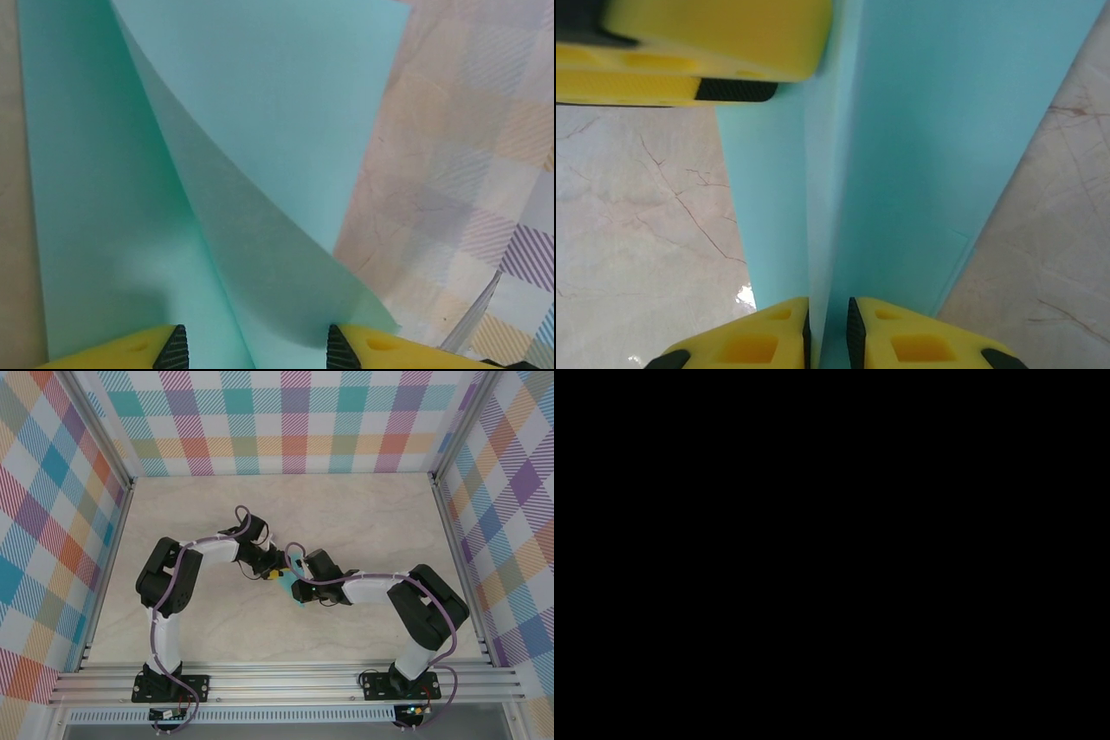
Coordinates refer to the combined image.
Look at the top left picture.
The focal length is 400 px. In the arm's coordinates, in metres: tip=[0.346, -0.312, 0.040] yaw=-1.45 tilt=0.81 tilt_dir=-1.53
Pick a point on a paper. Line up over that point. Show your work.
Paper: at (239, 101)
Where the gripper would land: (203, 304)
Gap right in the image ≈ 0.011 m
Gap up in the image ≈ 0.052 m
Image right, in the arm's axes = (cos(yaw), sin(yaw)) = (cos(-1.45), sin(-1.45)) = (0.121, -0.993)
Image up, in the arm's axes = (-sin(yaw), cos(yaw)) = (0.993, 0.121)
Move = gap right * image right + gap up * image up = 0.011 * (0.121, -0.993) + 0.052 * (0.993, 0.121) = (0.053, -0.005) m
Target = tip + move = (0.346, -0.312) + (0.053, -0.005) = (0.399, -0.317) m
Distance to move = sqrt(0.053^2 + (-0.005)^2) = 0.053 m
Lined up to begin with (within 0.02 m)? 0.053 >= 0.02, so no
